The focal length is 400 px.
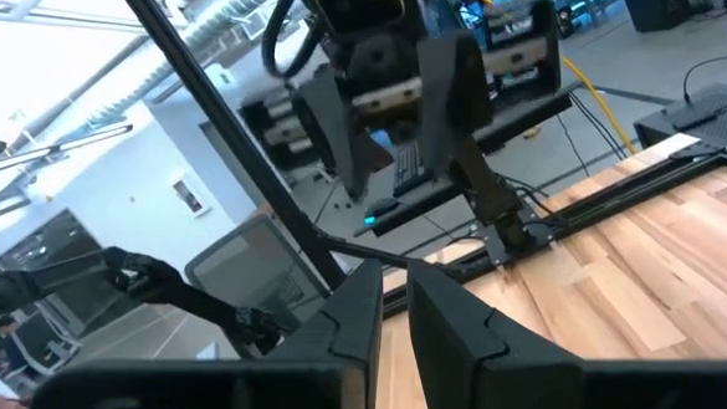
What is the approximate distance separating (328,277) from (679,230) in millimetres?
624

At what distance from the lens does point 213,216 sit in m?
5.398

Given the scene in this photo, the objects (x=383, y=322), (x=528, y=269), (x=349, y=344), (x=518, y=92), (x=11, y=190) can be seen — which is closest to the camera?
(x=349, y=344)

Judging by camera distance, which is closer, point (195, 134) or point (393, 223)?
point (393, 223)

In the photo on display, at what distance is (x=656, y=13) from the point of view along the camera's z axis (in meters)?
4.374

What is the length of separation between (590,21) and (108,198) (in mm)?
6723

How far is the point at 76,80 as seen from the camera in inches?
173.37

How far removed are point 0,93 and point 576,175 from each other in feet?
17.147

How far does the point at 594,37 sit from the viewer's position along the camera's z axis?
207.60 inches

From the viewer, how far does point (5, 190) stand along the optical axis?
471.1cm

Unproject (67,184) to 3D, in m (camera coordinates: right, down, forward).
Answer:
(-3.621, -0.244, 4.884)

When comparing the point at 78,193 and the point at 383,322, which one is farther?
the point at 78,193

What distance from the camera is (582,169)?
9.921 ft

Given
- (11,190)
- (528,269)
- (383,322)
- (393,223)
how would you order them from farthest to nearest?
(11,190)
(393,223)
(383,322)
(528,269)

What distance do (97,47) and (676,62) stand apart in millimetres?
5639

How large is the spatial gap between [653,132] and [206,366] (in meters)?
1.621

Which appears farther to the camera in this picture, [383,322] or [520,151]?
[520,151]

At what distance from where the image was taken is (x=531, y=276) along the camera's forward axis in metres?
0.742

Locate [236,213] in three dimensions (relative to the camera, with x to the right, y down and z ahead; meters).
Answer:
(-1.738, 0.119, 5.524)

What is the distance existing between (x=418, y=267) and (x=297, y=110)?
16.8 centimetres

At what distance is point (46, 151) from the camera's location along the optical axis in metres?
4.704

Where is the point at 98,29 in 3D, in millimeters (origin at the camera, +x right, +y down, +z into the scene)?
(-2522, -1670, 3802)

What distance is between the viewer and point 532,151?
381.2 cm
